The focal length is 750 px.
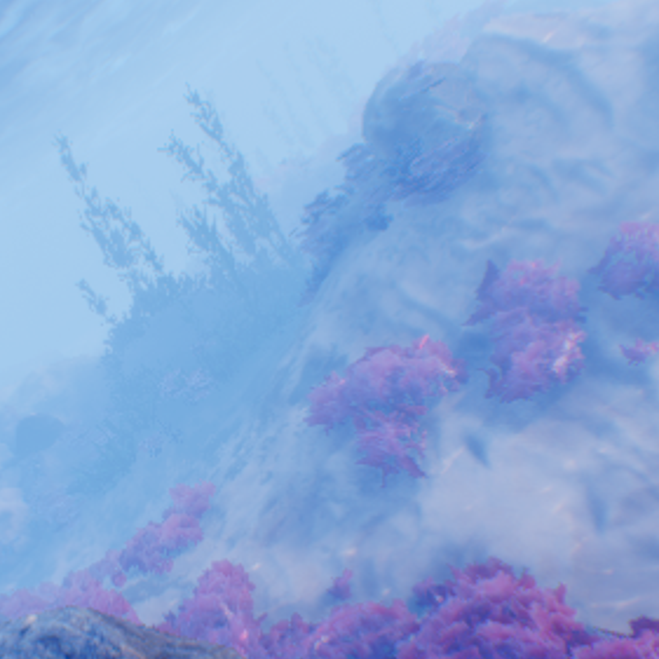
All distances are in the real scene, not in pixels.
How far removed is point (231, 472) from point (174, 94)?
238 ft

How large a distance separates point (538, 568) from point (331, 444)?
14.8 feet

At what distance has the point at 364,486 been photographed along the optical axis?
1222 centimetres

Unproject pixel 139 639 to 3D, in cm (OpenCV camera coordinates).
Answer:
(-142, 234, 525)

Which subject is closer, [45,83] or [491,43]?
[491,43]

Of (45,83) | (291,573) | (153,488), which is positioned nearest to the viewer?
(291,573)

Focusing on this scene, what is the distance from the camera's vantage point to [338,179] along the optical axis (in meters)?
32.1

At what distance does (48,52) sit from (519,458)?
2770 centimetres

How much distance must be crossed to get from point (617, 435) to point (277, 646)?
17.5 ft

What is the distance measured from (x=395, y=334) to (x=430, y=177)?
3.08m

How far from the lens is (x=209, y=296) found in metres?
26.3

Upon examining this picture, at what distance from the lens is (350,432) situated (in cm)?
1316

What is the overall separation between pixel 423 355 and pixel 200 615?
5.73 meters

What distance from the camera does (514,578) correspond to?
28.9 feet

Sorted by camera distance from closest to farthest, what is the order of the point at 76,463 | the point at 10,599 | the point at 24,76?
the point at 10,599, the point at 76,463, the point at 24,76

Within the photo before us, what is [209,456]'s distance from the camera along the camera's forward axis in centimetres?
1941

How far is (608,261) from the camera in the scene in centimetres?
1278

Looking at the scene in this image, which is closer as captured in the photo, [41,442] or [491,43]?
[491,43]

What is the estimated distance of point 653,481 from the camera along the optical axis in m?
10.3

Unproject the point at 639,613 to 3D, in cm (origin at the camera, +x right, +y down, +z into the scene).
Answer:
(295, 286, 797)

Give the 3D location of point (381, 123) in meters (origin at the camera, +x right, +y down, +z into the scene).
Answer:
(0.89, -4.35, 17.66)

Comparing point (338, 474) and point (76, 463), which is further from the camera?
point (76, 463)

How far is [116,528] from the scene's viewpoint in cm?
2089
